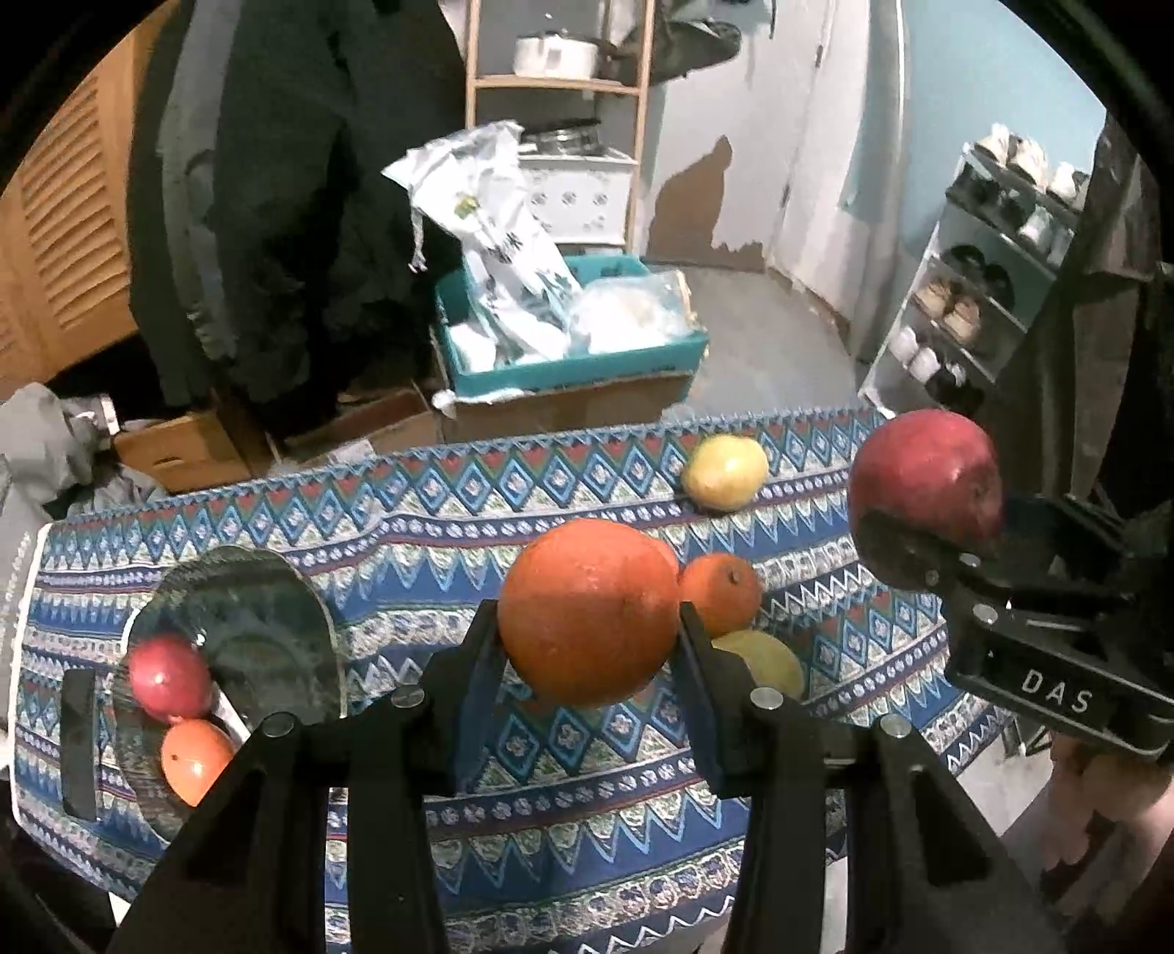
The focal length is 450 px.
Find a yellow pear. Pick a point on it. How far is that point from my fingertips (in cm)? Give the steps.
Where the fingertips would meet: at (583, 612), depth ≈ 13.1 cm
Yellow pear: at (725, 470), depth ≈ 35.3 cm
Forward = object depth - fingertip depth = 35.3 - 13.1 = 22.2 cm
Right of the fingertips ≈ 11.5 cm
Down from the fingertips ≈ -5.4 cm
Total distance = √(forward² + right² + down²) = √(22.2² + 11.5² + (-5.4)²) = 25.6 cm
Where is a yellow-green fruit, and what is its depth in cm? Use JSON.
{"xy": [764, 657], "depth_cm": 25.4}
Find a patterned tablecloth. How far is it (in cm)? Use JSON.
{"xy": [441, 514], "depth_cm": 34.2}
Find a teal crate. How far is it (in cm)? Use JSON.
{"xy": [573, 368], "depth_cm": 53.8}
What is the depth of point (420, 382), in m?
0.797
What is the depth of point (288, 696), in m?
0.250
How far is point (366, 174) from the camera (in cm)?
40.3
